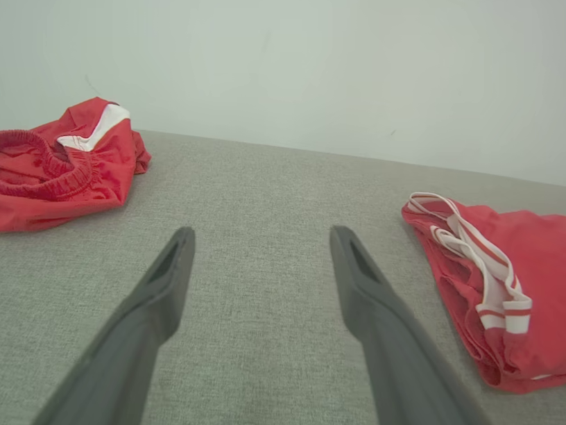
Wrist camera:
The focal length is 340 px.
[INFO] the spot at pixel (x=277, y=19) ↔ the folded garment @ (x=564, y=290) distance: 553 mm
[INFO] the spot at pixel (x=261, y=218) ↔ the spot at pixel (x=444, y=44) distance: 521 mm
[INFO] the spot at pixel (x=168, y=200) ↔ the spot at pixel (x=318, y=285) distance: 162 mm
